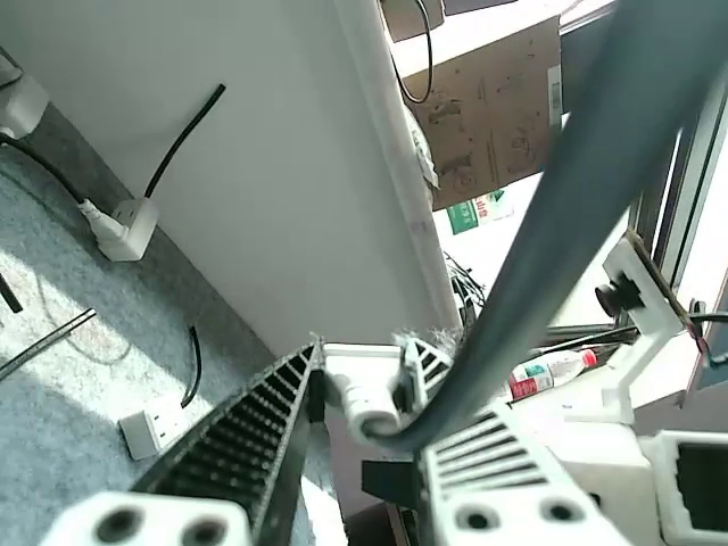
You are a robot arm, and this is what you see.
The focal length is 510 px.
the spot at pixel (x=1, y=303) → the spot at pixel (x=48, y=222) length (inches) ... 3
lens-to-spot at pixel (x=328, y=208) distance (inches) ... 21
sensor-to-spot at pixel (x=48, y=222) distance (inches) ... 14
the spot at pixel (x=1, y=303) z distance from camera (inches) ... 11
